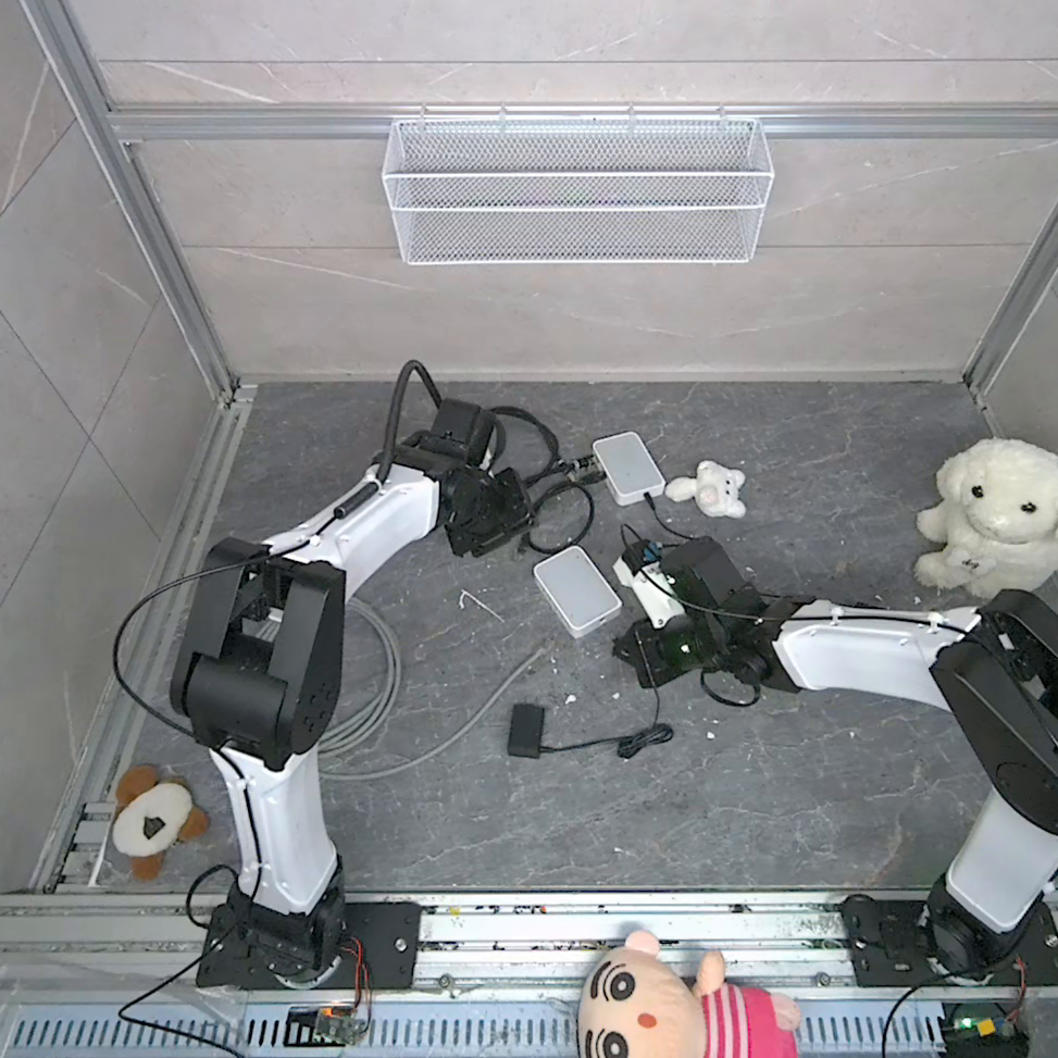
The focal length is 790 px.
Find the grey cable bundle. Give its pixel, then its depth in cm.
(396, 675), 91.0 cm
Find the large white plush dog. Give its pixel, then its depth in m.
(1006, 522), 0.870 m
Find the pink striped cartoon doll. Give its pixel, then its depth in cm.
(638, 999), 65.7 cm
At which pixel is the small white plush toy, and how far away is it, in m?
(713, 488), 1.054 m
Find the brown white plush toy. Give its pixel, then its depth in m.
(158, 816), 0.796 m
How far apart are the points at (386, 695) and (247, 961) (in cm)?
27.1
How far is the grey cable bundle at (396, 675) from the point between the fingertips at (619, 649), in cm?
25.9
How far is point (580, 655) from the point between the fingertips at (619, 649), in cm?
5.0
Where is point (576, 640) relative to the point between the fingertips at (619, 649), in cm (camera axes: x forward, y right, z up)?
2.7, -4.9, 0.4
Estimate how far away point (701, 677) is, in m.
0.831
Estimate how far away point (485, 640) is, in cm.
95.8
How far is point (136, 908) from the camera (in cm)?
78.3
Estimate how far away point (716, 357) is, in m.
1.254
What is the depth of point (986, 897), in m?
0.621
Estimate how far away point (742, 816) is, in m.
0.831
